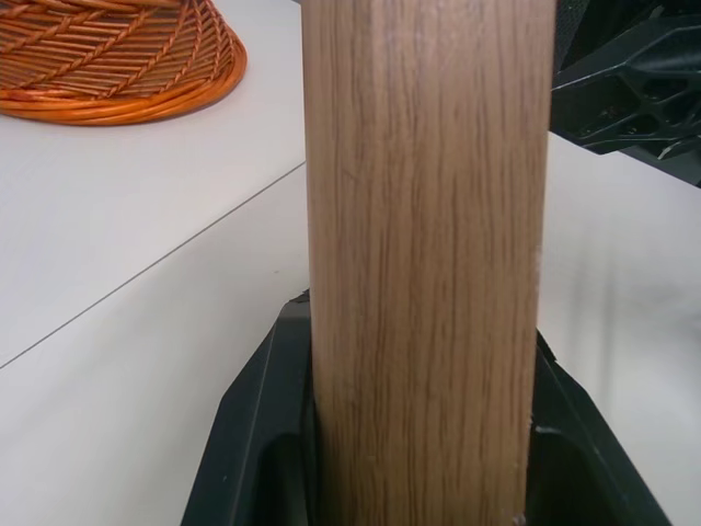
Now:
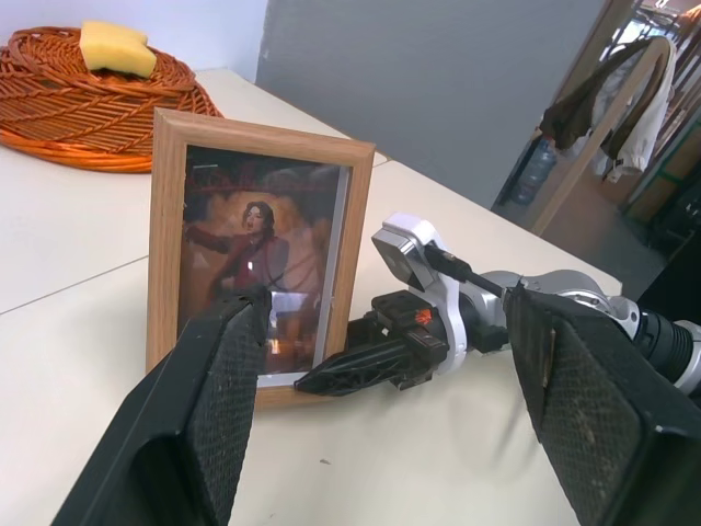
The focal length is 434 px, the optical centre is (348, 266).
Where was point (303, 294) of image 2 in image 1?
moved
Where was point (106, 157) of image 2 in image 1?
[96, 105]
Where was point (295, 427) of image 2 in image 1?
hidden
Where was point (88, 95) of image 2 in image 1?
[53, 15]
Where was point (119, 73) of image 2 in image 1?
out of view
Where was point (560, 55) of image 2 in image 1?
out of view
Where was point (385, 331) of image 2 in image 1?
moved
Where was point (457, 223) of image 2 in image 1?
hidden
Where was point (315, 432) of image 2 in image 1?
hidden
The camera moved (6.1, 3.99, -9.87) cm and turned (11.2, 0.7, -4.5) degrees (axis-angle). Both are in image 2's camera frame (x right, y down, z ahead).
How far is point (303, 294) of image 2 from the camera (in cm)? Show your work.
Same point in image 1: it moved, so can't triangulate
Estimated depth ≈ 25.1 cm
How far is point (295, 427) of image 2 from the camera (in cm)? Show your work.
Same point in image 1: hidden, so can't triangulate
Estimated depth ≈ 27.6 cm
